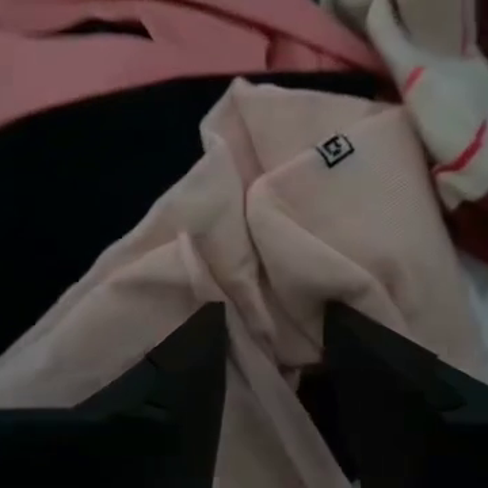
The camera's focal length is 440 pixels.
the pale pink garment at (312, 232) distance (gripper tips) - 27 mm.
